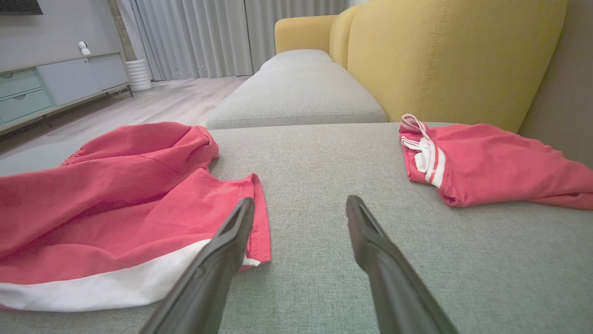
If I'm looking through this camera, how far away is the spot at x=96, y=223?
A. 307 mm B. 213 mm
B
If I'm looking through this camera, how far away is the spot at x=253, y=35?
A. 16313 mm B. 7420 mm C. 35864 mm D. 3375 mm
D
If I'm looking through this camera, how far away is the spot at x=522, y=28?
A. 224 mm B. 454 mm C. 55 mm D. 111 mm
B
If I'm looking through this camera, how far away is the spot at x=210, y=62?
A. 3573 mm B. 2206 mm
A
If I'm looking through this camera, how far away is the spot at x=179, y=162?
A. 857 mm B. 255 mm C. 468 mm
B
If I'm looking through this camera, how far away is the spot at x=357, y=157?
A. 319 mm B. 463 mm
A
